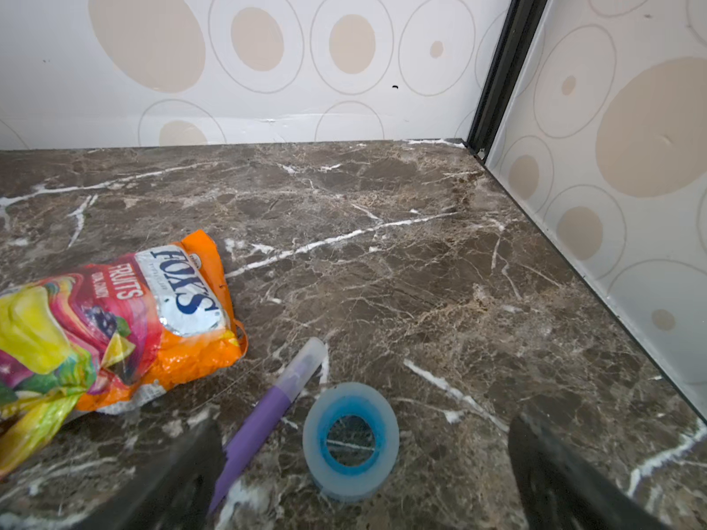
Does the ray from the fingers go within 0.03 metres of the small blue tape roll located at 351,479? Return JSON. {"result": false}
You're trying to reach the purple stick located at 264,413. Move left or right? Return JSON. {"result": "left"}
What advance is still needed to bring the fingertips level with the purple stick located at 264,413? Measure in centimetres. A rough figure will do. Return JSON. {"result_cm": 5}
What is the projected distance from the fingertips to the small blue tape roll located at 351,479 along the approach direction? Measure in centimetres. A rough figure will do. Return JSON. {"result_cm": 2}
